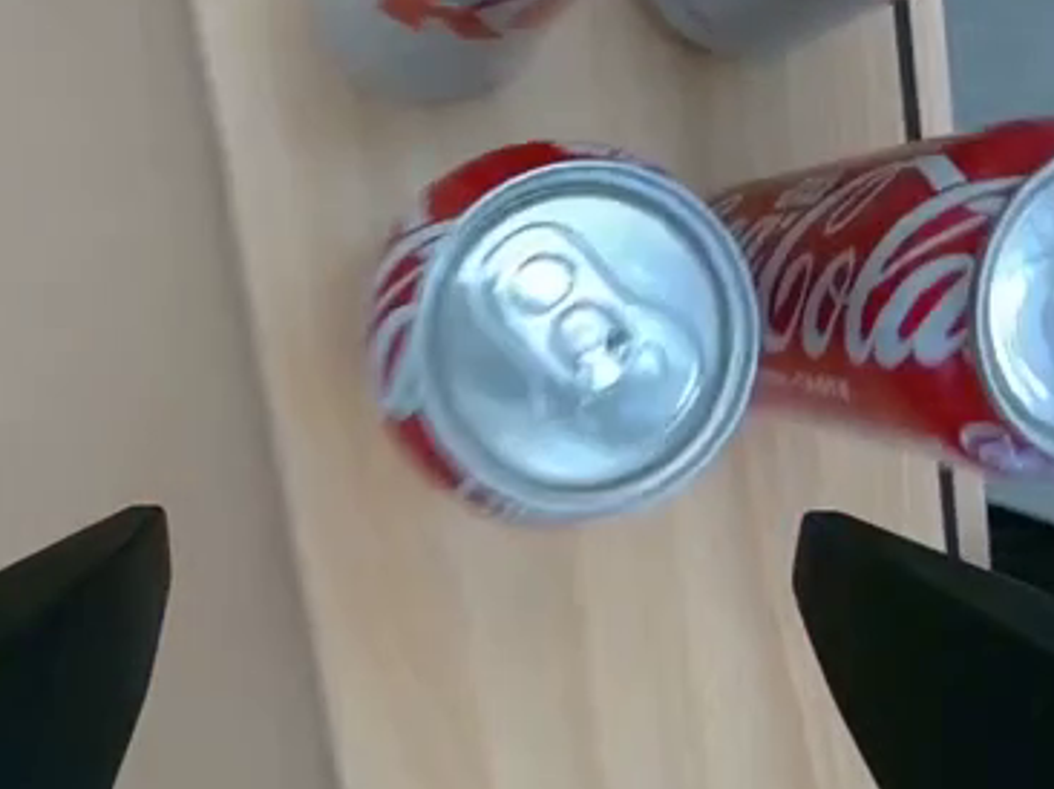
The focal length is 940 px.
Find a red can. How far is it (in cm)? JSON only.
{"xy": [1018, 272], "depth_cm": 15.0}
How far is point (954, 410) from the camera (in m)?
0.158
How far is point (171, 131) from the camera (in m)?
0.296
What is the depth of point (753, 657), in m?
0.283
